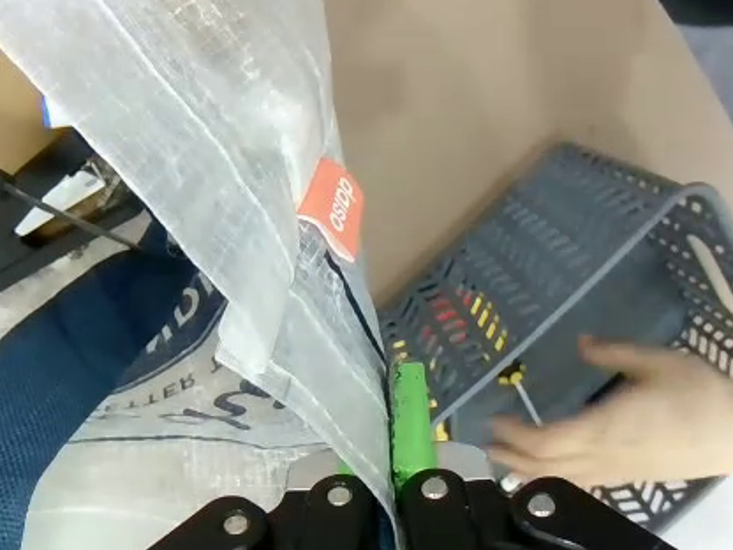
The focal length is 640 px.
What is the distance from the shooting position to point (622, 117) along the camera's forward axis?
1.289ft

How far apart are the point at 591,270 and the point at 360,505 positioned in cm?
20.6

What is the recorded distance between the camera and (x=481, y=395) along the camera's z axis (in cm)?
45.4

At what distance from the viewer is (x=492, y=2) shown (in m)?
0.345

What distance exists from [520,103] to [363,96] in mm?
98

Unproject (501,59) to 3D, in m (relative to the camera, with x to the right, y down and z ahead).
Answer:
(0.081, -0.127, 0.360)

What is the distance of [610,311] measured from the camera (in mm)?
452

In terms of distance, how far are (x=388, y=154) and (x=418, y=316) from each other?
0.095 metres

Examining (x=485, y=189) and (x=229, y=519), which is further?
(x=485, y=189)

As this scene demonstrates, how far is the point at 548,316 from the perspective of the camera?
27.7cm

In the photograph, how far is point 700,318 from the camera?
1.479ft

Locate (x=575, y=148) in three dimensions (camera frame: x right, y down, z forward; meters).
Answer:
(0.125, -0.075, 0.365)

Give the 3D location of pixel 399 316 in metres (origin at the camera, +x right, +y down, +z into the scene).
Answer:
(0.020, 0.025, 0.381)

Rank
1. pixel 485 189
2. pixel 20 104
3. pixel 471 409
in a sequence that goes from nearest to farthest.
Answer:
pixel 20 104, pixel 485 189, pixel 471 409

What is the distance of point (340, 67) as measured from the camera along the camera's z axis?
1.121 ft

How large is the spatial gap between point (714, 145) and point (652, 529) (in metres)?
0.278

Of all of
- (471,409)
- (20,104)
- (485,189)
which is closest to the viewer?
(20,104)

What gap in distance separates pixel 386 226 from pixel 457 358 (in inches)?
4.30

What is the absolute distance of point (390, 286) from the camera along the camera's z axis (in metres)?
0.404

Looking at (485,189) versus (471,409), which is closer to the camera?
(485,189)

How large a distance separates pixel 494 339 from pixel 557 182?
110 mm

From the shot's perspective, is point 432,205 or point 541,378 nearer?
point 432,205

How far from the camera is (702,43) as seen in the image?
54.64 inches
